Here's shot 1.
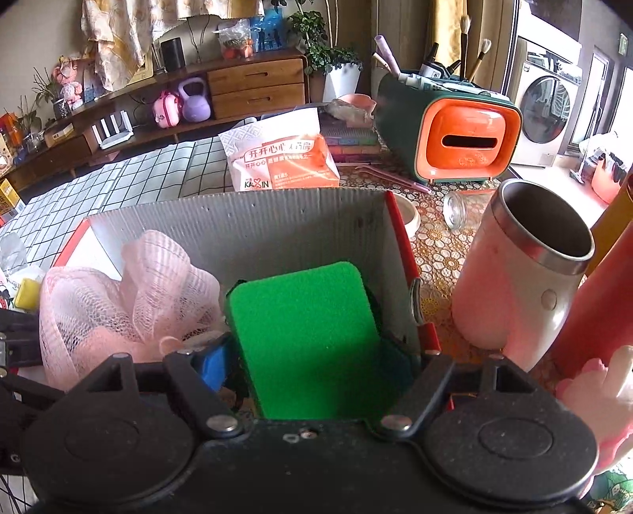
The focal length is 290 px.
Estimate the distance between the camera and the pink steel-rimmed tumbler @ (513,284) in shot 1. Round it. 6 inches
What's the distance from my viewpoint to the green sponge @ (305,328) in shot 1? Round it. 5 inches
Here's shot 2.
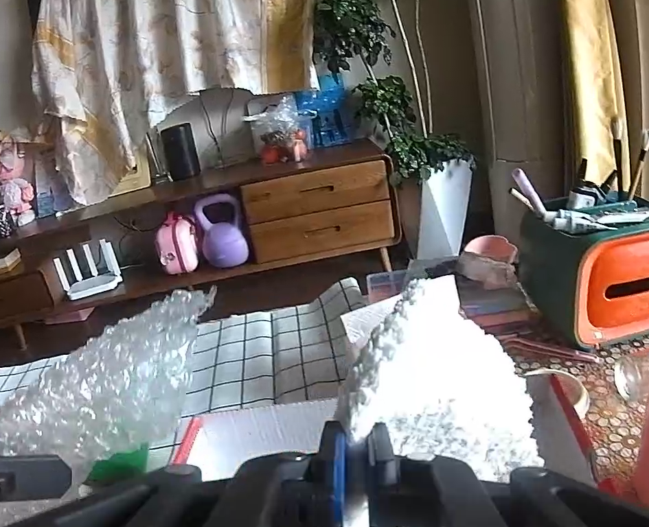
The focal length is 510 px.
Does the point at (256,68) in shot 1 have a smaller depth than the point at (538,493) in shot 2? Nope
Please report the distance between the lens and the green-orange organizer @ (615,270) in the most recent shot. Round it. 18 inches
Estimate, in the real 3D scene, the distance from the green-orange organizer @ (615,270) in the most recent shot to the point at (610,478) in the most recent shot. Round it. 9 inches
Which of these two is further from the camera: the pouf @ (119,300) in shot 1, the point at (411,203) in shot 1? The point at (411,203) in shot 1
